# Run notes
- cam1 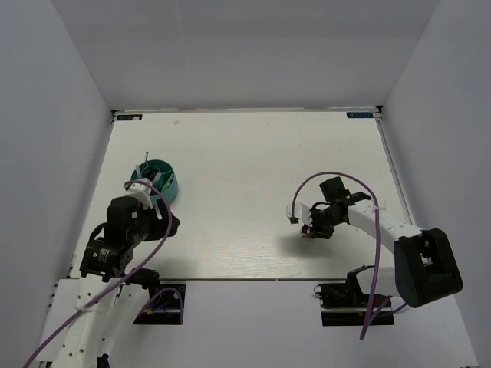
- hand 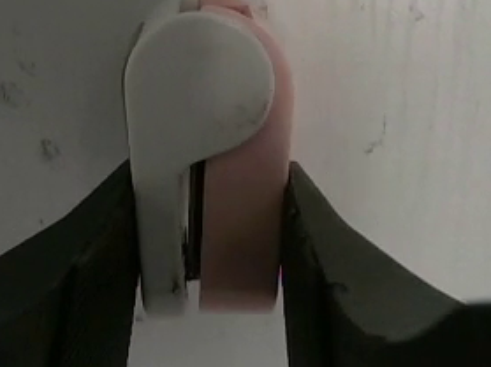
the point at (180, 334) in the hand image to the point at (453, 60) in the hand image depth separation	1.3 inches
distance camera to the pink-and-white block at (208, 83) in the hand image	4.5 inches
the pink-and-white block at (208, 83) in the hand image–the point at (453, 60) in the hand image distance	2.4 inches
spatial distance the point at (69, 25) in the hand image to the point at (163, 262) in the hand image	2.1 inches
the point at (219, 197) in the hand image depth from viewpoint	5.0 inches
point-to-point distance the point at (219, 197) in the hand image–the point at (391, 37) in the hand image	2.0 inches
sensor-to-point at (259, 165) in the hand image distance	4.9 inches
